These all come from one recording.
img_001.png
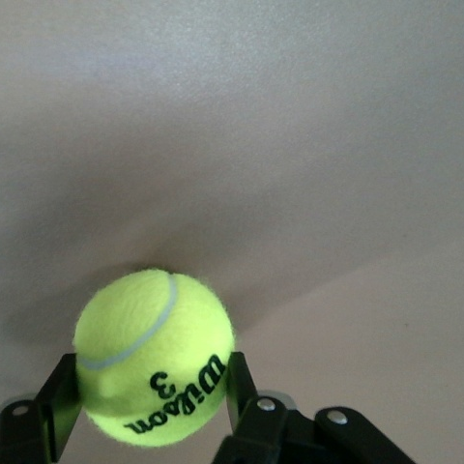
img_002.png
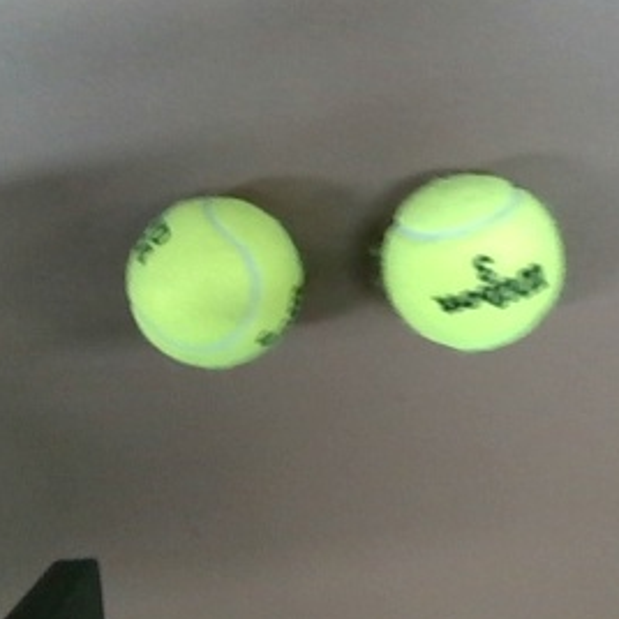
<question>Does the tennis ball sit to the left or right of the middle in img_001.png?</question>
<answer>left</answer>
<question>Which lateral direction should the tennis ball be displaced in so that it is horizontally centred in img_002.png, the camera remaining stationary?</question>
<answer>right</answer>
